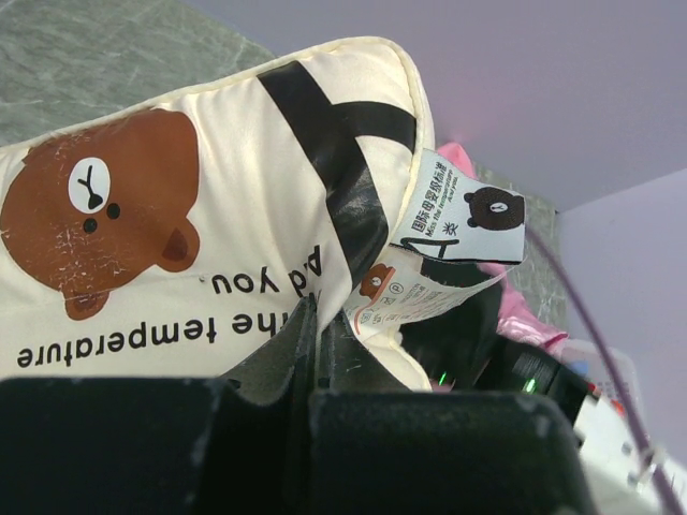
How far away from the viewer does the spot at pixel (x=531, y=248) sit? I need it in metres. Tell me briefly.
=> Roughly 0.867 m.
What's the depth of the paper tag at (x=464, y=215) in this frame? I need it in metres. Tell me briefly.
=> 0.149 m from the camera.
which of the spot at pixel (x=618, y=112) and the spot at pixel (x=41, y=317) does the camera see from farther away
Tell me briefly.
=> It's the spot at pixel (x=618, y=112).
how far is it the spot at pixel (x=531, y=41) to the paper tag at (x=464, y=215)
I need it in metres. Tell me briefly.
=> About 0.548 m.
